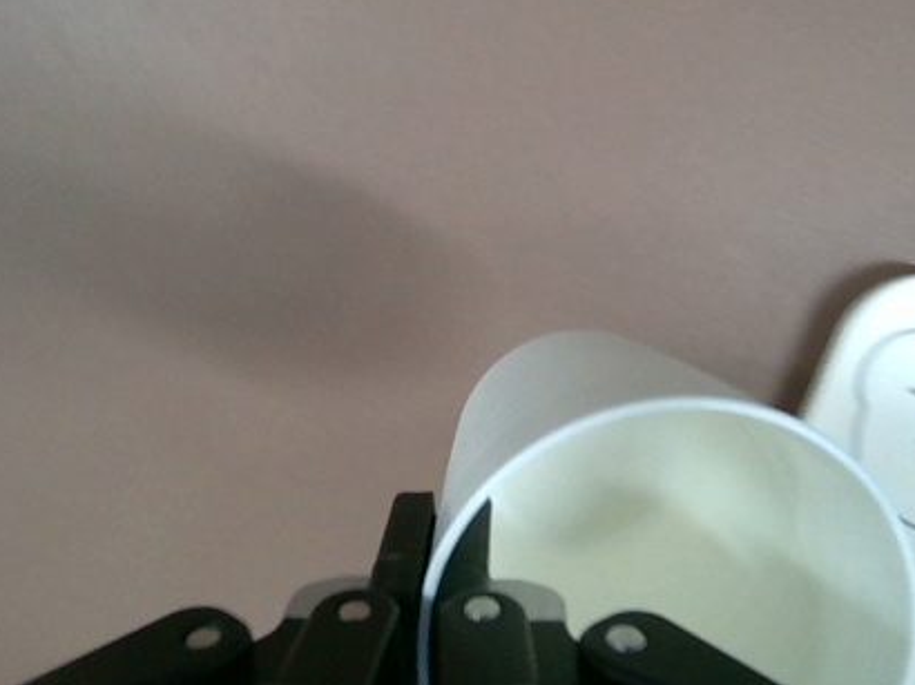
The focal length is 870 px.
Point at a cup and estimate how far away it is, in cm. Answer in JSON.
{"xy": [648, 489], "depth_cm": 20.4}
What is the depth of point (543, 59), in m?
0.301
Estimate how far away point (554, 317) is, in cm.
31.2
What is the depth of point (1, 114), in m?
0.295
